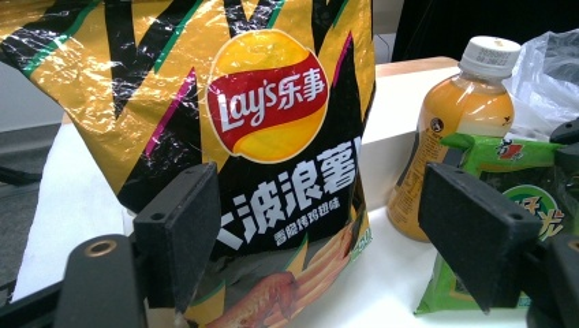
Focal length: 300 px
the surface at <227, 116> depth from viewpoint: 0.117 meters
nearer to lens (the surface at <331, 213> / the surface at <204, 185>): the surface at <204, 185>
camera-to-surface at <219, 290> distance: 0.133 meters
the surface at <331, 213> / the surface at <500, 70> distance: 0.143 meters
depth order the surface at <213, 183> vs the surface at <404, 172> - farther: the surface at <404, 172>
estimated depth of the surface at <500, 70>: 0.185 meters
the surface at <213, 183> distance from the surface at <219, 290>: 0.066 meters
